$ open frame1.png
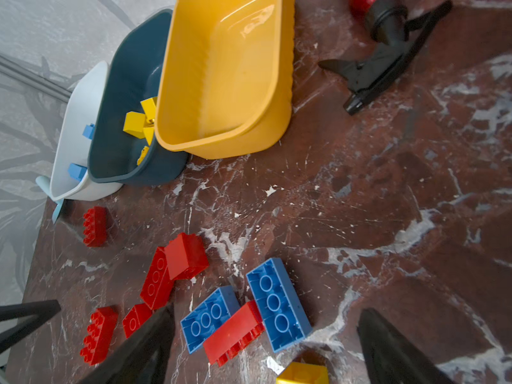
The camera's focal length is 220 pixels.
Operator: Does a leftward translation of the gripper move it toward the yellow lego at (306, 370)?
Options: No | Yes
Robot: No
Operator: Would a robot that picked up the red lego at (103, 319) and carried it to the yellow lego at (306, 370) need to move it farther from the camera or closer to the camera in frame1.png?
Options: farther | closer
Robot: closer
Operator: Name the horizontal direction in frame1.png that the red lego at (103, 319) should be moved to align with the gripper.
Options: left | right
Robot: right
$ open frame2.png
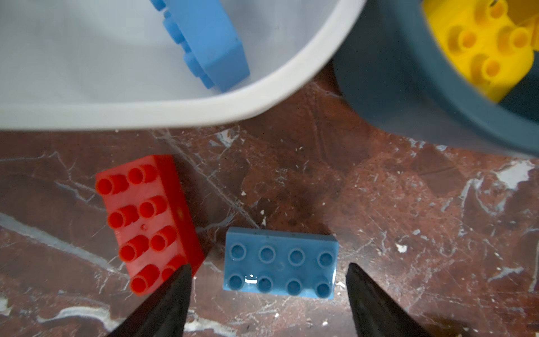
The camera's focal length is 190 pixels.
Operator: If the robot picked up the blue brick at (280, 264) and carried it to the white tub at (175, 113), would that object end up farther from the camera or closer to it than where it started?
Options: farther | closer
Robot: closer
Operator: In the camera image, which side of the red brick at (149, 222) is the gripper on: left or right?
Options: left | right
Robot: right
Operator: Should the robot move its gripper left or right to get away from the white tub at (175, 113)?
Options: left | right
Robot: right
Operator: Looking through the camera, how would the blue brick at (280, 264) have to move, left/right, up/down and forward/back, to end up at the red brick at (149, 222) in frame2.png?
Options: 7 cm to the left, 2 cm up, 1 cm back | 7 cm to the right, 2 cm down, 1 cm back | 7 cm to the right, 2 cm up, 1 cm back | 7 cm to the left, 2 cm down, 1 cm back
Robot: 7 cm to the left, 2 cm up, 1 cm back
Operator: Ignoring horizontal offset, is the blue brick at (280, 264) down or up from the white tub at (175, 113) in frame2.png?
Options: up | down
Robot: down
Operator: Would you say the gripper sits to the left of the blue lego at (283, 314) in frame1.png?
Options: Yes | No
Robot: Yes
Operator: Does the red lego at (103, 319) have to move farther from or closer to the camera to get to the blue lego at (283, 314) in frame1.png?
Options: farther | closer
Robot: closer
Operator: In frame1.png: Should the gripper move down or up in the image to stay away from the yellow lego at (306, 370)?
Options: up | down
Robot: up
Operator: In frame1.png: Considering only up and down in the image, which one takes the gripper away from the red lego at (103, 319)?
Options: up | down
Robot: up
